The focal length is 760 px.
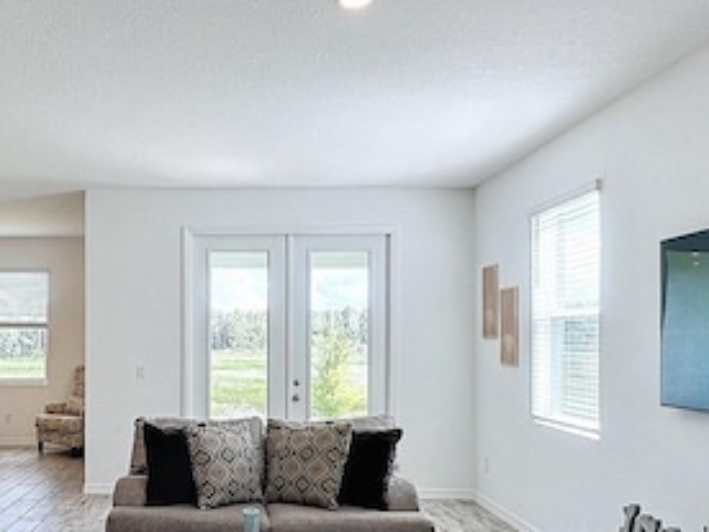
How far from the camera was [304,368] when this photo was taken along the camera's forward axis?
630 cm

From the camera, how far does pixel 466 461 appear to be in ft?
21.3

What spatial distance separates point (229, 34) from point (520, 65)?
4.54ft

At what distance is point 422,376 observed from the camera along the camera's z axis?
648 cm

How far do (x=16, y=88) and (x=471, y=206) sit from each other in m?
3.98

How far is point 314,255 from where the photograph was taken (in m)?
6.42

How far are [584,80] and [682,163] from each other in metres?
0.61

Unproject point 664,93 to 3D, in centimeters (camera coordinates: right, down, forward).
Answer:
(138, -78, 400)

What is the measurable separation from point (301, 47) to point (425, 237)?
133 inches

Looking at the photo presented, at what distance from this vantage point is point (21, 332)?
29.3ft

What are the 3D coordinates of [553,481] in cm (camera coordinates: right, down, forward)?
(120, 138, 502)

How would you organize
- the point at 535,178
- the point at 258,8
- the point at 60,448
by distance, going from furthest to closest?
the point at 60,448
the point at 535,178
the point at 258,8

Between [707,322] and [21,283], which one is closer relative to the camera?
[707,322]

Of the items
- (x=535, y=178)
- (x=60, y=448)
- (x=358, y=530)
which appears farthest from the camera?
(x=60, y=448)

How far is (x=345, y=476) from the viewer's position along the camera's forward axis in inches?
157

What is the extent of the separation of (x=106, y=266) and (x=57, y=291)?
3.44 meters

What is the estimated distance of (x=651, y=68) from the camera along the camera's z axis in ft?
12.9

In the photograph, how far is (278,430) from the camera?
4.14m

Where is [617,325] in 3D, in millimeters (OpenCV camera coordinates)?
(1322, 333, 4324)

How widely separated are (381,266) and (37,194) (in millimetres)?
3039

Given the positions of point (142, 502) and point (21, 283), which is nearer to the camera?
point (142, 502)

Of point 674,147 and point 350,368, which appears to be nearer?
point 674,147

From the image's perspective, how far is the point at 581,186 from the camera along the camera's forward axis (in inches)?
187
